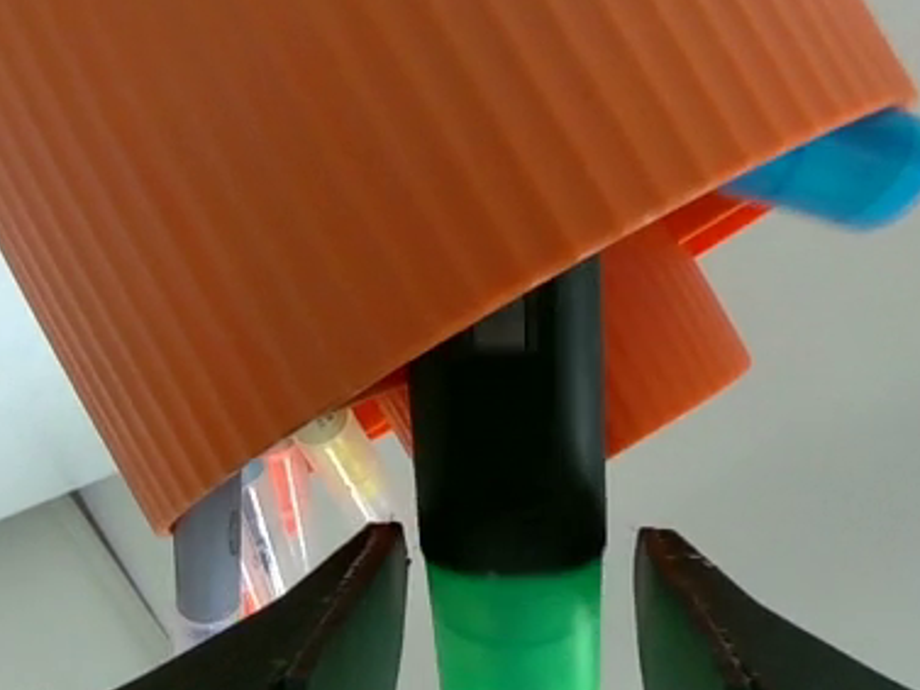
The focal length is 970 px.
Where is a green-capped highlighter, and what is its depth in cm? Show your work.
Pixel: (508, 393)
Opposite edges: (418, 500), (603, 496)
Apparent size = √((603 - 418)² + (500 - 496)²) = 185 px
Real size ≈ 2.7 cm
Depth = focal length · real size / apparent size = 970 · 2.7 / 185 = 14.2 cm
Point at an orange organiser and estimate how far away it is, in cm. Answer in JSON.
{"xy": [303, 88], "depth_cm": 10.5}
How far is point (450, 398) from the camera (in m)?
0.132
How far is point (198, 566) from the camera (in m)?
0.154
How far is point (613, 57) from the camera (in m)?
0.107
